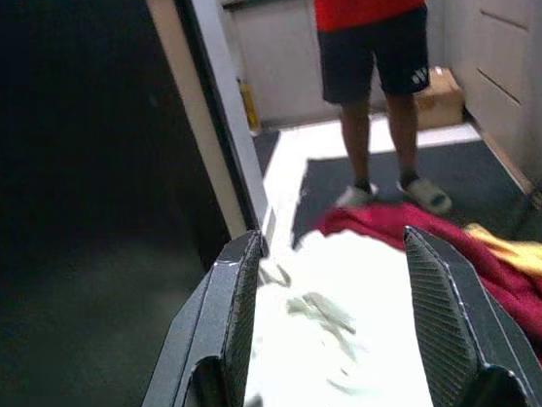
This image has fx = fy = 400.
Could you check if the surface at column 196, row 357 is closer to the camera than 8 cm?
Yes
Checking: how far is the surface at column 413, row 294 from my camera right now? No need to be exact.
10 cm
Nearer to camera: the surface at column 173, row 37, or the surface at column 435, row 255?
The surface at column 435, row 255
The surface at column 219, row 325 — depth? No need to be exact.
7 cm
Of the surface at column 266, row 369 and the surface at column 239, row 206, is the latter farther from the camera?
Yes
